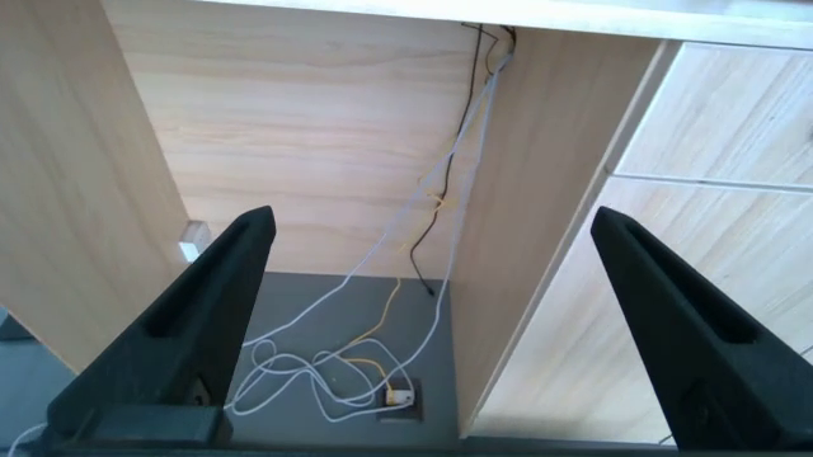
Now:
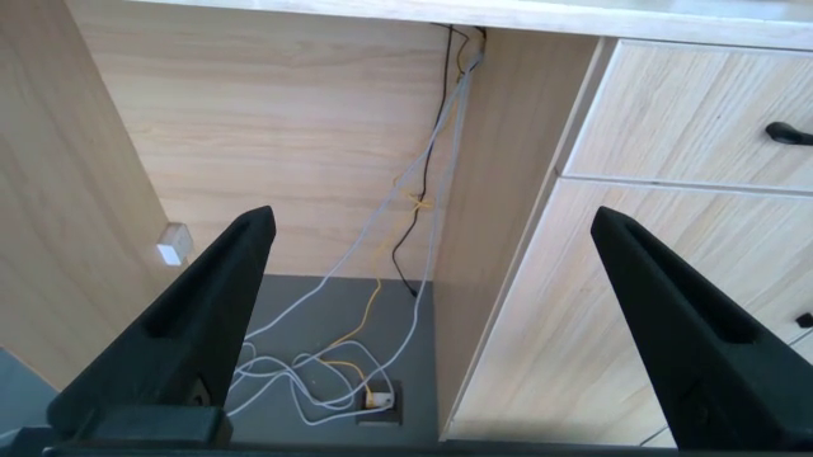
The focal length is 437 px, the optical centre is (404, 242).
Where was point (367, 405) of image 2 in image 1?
[388, 402]
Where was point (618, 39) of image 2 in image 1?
[682, 42]
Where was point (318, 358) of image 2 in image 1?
[338, 356]
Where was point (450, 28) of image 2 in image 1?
[479, 29]
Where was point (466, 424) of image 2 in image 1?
[490, 421]
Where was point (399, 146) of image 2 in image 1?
[423, 146]
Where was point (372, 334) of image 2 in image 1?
[391, 332]
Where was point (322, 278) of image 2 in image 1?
[344, 277]
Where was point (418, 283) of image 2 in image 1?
[438, 282]
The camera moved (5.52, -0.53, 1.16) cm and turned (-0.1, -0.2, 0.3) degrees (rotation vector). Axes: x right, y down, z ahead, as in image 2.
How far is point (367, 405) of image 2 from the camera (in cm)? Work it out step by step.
In image 1: (388, 402)
Lens distortion: small
Corrected for the turn = (388, 402) rotated by (0.1, 0.2, -0.3) degrees = (390, 401)
Shift in x = 390 - 367 = 23 px
Pixels from centre = 390 - 404 = -14 px
Depth = (focal length · move right - pixels from centre · move ahead) / shift = (437 · 5.52 - (-14) · 1.16) / 23 = (2412.24 - (-16.24)) / 23 = 2428.48 / 23 = 105.6 cm
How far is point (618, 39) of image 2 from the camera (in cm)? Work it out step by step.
In image 1: (682, 42)
Lens distortion: small
Corrected for the turn = (682, 42) rotated by (0.1, 0.2, -0.3) degrees = (683, 39)
Shift in x = 683 - 618 = 65 px
Pixels from centre = 683 - 404 = 279 px
Depth = (focal length · move right - pixels from centre · move ahead) / shift = (437 · 5.52 - 279 · 1.16) / 65 = (2412.24 - 323.64) / 65 = 2088.6 / 65 = 32.1 cm
